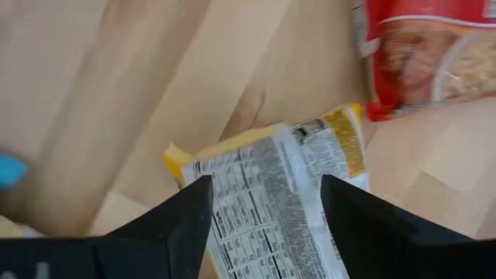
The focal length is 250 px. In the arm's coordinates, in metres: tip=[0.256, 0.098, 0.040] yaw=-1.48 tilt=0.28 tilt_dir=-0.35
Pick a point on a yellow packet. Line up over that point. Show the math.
Yellow packet: pixel (310, 156)
Where the gripper would land: (265, 176)
Error right in the picture ≈ 0.022 m
Error up in the picture ≈ 0.009 m
Picture right, in the arm's axes = (cos(yaw), sin(yaw)) = (cos(-1.48), sin(-1.48)) = (0.091, -0.996)
Picture up, in the arm's axes = (-sin(yaw), cos(yaw)) = (0.996, 0.091)
Move = error right * picture right + error up * picture up = 0.022 * (0.091, -0.996) + 0.009 * (0.996, 0.091) = (0.011, -0.021) m
Goal = tip + move = (0.256, 0.098) + (0.011, -0.021) = (0.267, 0.077) m
Distance to move = sqrt(0.011^2 + (-0.021)^2) = 0.024 m
Lined up to begin with (within 0.02 m)? 0.024 >= 0.02, so no
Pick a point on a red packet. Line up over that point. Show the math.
Red packet: pixel (434, 54)
Where the gripper would land: (265, 176)
Error right in the picture ≈ 0.088 m
Error up in the picture ≈ 0.060 m
Picture right, in the arm's axes = (cos(yaw), sin(yaw)) = (cos(-1.48), sin(-1.48)) = (0.091, -0.996)
Picture up, in the arm's axes = (-sin(yaw), cos(yaw)) = (0.996, 0.091)
Move = error right * picture right + error up * picture up = 0.088 * (0.091, -0.996) + 0.060 * (0.996, 0.091) = (0.068, -0.082) m
Goal = tip + move = (0.256, 0.098) + (0.068, -0.082) = (0.324, 0.016) m
Distance to move = sqrt(0.068^2 + (-0.082)^2) = 0.107 m
Lined up to begin with (within 0.02 m)? 0.107 >= 0.02, so no
